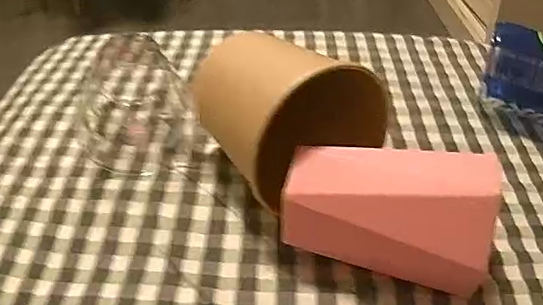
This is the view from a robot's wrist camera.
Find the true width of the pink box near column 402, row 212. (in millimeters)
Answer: 57 mm
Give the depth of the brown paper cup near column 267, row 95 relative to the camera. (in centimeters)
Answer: 23.4 cm
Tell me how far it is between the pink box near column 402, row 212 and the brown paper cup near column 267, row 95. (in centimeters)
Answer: 8.3 cm
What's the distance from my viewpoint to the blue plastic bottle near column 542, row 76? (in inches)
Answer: 12.0 in
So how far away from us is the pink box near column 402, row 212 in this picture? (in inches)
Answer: 8.2 in
